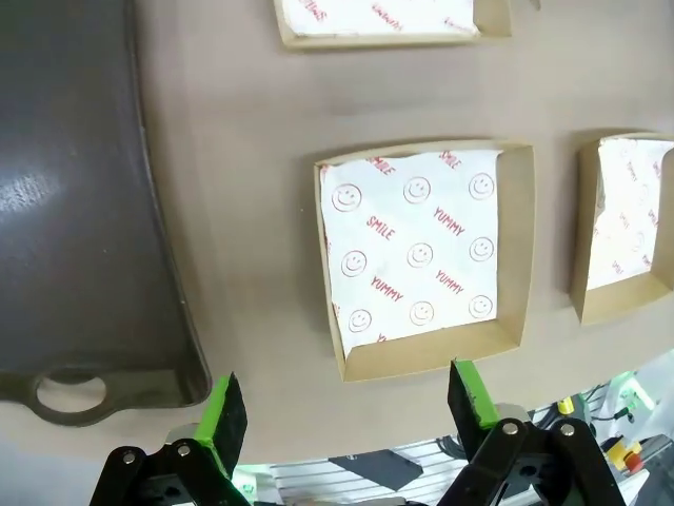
Tell me how far into the scene the brown tray located at (74, 190) sits, measured from the camera. Answer: 20.5 centimeters
Tell me how far into the scene the spot at pixel (365, 89) sits, measured from the camera. Answer: 20.8 centimeters
Tell me how far into the scene the empty box located at (421, 258) sits, measured from the camera. Answer: 24.7 centimeters
Tell me how far into the scene the spot at pixel (586, 185) sits, measured from the camera. Answer: 22.6 centimeters
Tell me how far into the scene the spot at pixel (319, 362) sits, measured from the camera. Answer: 26.7 centimeters
Tell me how far into the scene the spot at pixel (139, 106) sits, measured from the camera. Answer: 19.1 centimeters
Which is the more faraway one, the spot at pixel (233, 56) or the spot at pixel (303, 322)? Answer: The spot at pixel (303, 322)
From where this photo was taken, how far away is the spot at pixel (607, 272)? Answer: 26.8 centimeters
